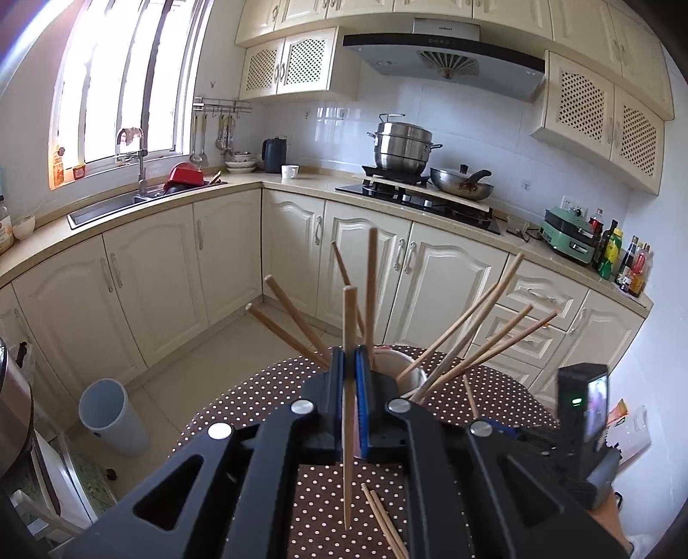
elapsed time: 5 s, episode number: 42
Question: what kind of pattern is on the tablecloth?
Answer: it has white polka dots on a dark brown background.

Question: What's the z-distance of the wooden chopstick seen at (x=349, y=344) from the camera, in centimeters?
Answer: 12.4 cm, roughly.

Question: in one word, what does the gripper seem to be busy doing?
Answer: sorting

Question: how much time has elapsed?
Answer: 5 seconds

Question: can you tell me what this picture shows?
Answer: a black gripper is holding a wooden stick over a round table in a kitchen with cream cabinets, a stove and a sink.

